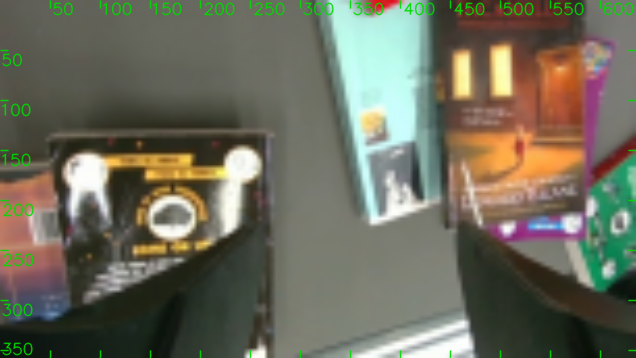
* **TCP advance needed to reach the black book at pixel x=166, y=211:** 77mm.
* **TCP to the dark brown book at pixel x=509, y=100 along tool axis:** 190mm.
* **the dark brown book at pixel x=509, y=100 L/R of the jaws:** Right.
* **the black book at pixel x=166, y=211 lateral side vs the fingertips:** Left.
